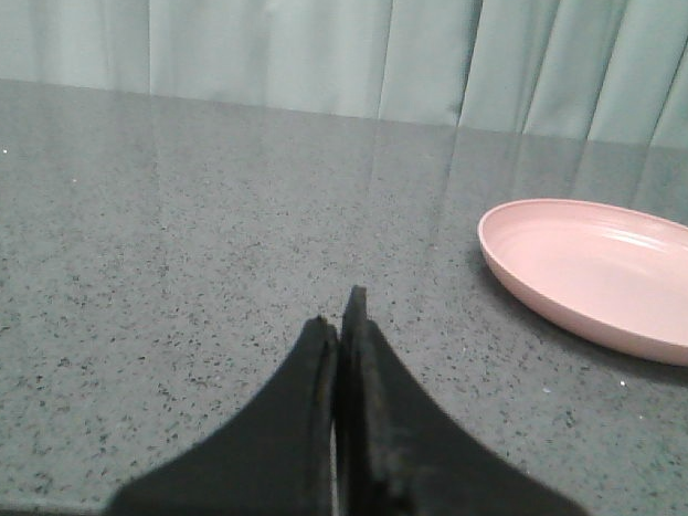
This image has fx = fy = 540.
From where this photo was taken, how far away is the point at 541,336? Answer: ~12.2 in.
Compute the depth of the point at 271,343 in camera coordinates. Answer: ~11.0 in.
Tell me the distance from the camera to the point at 669,499. Answer: ~8.6 in.
If you stretched a string from the point at 658,423 straight to the point at 271,343, how long would it be? Answer: ~7.4 in.
